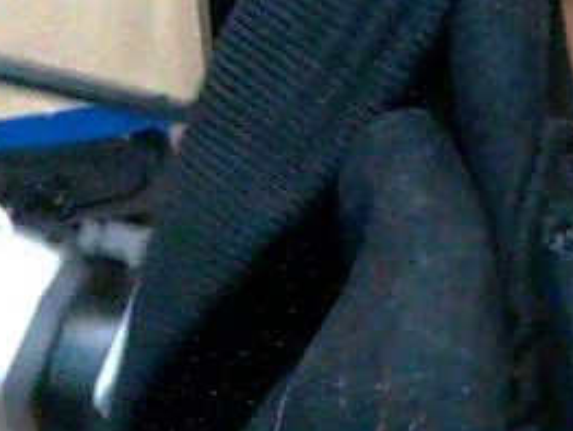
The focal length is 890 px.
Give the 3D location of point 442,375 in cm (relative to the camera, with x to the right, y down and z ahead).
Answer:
(1.0, 1.0, 5.9)

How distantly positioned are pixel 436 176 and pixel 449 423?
0.030 m

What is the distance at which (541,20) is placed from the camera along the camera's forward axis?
90mm

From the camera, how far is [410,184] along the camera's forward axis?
0.260 feet

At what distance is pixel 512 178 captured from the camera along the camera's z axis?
0.080 meters

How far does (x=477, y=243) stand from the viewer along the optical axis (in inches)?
2.77

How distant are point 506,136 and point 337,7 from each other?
0.024 m

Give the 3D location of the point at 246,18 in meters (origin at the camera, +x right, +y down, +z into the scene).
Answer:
(-0.004, -0.022, 0.099)

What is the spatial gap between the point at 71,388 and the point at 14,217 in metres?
0.059

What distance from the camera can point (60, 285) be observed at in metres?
0.262

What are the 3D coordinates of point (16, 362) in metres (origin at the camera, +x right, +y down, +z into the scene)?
(-0.070, 0.037, 0.251)

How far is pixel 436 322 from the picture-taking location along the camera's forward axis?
0.203 feet

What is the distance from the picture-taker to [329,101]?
9.4cm

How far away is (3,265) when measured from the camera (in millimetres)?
263

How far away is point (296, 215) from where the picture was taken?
106mm

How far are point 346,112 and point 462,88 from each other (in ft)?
0.043
